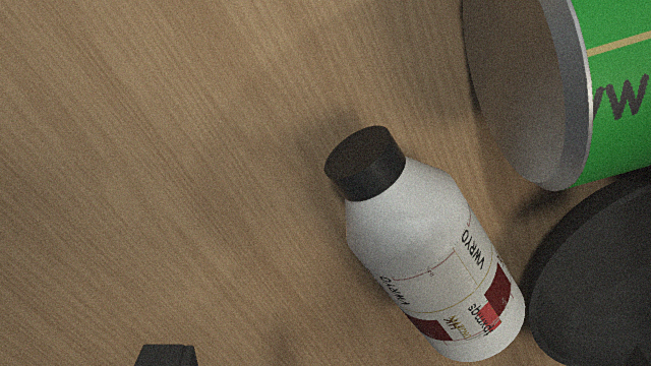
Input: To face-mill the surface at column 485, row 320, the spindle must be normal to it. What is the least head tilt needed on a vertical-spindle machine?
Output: 15°
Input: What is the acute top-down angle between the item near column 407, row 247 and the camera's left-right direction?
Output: 57°
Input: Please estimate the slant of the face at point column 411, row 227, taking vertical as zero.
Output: 58°
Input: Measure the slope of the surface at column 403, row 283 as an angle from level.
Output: 28°
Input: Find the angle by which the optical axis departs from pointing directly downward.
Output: 32°
